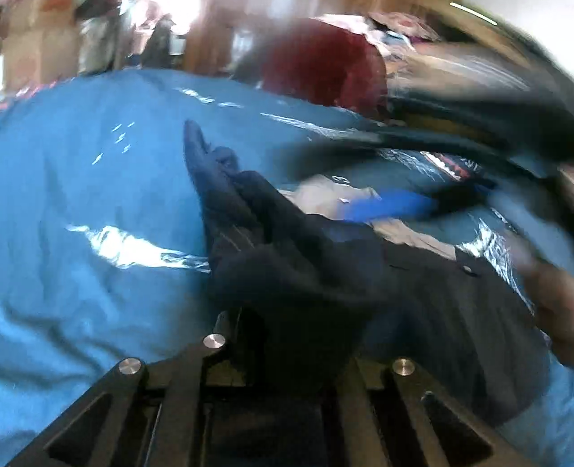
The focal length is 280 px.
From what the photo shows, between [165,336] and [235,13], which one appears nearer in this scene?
[165,336]

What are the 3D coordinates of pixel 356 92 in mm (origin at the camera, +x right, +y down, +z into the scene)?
(370, -721, 1272)

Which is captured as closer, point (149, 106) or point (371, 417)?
point (371, 417)

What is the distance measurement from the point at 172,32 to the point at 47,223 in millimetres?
2056

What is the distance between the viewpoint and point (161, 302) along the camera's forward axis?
0.184m

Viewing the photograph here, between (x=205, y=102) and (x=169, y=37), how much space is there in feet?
5.133

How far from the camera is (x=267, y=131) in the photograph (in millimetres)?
570

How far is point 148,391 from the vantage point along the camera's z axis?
61 millimetres

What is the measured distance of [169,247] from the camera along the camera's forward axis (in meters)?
0.228

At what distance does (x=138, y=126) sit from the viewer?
0.374m

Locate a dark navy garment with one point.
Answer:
[443,305]

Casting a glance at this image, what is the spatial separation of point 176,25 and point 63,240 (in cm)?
207.4

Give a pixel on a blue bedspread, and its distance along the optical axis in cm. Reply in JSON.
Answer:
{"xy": [47, 233], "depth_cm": 17.4}

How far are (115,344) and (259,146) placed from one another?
1.345 feet

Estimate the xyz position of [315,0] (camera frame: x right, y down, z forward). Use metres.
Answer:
(0.237, -1.614, 1.420)

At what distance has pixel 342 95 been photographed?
1275 mm

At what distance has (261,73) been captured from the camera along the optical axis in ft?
4.167

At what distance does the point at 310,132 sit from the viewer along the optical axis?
67.3 centimetres

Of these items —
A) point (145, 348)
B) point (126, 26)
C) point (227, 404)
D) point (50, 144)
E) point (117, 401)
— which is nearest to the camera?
point (117, 401)
